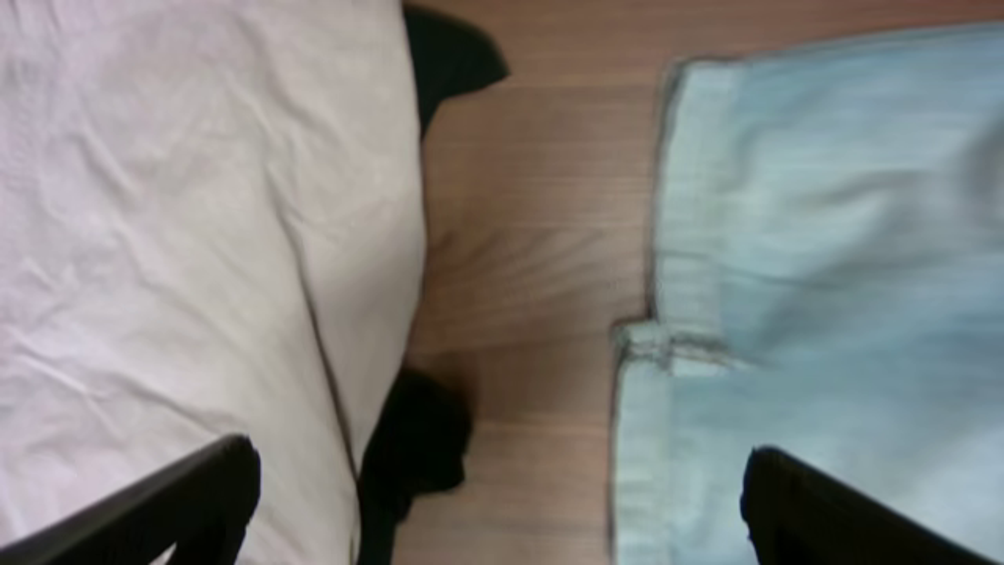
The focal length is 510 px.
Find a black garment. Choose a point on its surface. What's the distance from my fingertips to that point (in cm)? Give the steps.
Where the fingertips would meet: pixel (498, 464), depth ≈ 9.5 cm
Black garment: pixel (458, 63), depth ≈ 31.6 cm
Ahead = object depth - fingertip depth = 31.6 - 9.5 = 22.1 cm
Right of the fingertips ≈ -2.7 cm
Down from the fingertips ≈ -17.1 cm
Distance = sqrt(ahead^2 + right^2 + down^2) = sqrt(22.1^2 + (-2.7)^2 + (-17.1)^2) = 28.1 cm
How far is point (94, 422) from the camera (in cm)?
30.9
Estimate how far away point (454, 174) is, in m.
0.330
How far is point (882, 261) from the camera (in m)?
0.310
